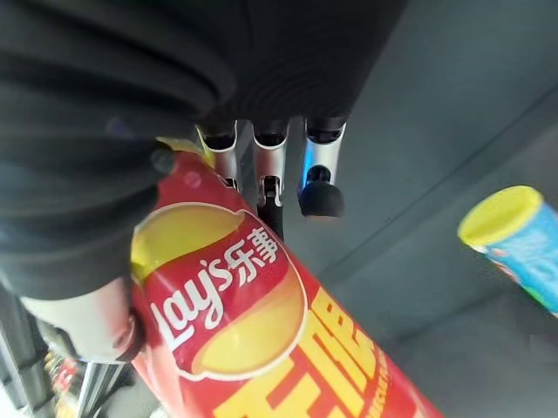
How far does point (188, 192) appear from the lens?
0.093 m

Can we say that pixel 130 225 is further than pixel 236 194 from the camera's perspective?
No

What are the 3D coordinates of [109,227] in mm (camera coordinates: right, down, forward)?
(-37, 1, 65)

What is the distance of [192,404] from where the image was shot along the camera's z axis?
0.258 feet

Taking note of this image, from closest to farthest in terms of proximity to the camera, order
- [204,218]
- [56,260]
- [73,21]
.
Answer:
[73,21], [56,260], [204,218]

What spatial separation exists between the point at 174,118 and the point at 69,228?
3.3cm

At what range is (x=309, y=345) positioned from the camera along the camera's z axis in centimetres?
7.8

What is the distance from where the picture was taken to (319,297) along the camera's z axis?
0.296 ft

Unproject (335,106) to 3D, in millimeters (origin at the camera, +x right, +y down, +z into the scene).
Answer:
(20, -34, 81)

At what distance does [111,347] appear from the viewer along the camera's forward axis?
8.5 cm

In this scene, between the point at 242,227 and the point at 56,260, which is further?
the point at 242,227

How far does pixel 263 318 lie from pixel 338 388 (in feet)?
0.090

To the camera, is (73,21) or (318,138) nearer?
(73,21)

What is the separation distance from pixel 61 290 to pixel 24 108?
4.4cm

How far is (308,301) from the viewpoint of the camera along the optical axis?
8.6 cm

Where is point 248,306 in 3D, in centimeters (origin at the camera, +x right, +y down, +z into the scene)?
(-0.5, 2.4, 7.9)

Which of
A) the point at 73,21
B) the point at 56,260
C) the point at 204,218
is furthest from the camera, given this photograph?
the point at 204,218

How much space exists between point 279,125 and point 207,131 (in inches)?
1.27

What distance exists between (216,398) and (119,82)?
0.080 m

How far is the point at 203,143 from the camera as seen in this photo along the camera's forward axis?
133 millimetres

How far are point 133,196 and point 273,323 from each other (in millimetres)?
50

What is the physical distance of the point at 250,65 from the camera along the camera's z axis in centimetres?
6.2

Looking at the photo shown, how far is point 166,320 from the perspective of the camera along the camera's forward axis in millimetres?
80
